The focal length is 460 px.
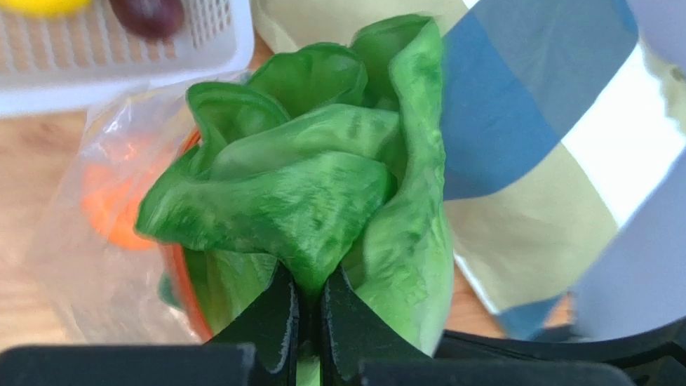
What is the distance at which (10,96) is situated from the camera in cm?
29.4

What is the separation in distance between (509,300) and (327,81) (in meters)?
0.53

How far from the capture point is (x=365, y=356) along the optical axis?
7.5 centimetres

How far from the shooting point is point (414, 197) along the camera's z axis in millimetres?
129

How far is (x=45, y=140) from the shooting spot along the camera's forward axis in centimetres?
39.2

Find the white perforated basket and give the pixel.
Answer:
(50,79)

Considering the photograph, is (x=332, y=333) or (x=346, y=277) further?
(x=346, y=277)

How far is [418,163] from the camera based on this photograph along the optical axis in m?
0.13

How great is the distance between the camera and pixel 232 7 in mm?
365

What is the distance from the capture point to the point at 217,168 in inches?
5.01

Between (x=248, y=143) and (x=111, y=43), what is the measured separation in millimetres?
363

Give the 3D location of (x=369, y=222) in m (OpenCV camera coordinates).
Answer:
(0.007, 0.008, 0.126)

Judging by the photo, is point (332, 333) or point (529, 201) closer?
point (332, 333)

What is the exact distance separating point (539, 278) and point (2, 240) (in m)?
0.57

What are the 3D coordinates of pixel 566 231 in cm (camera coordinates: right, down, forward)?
(24.3, 4.2, 51.1)

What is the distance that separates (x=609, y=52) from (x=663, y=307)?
397 mm

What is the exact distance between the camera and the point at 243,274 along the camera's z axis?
4.93 inches

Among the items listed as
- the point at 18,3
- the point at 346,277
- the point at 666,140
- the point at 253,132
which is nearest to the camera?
the point at 346,277
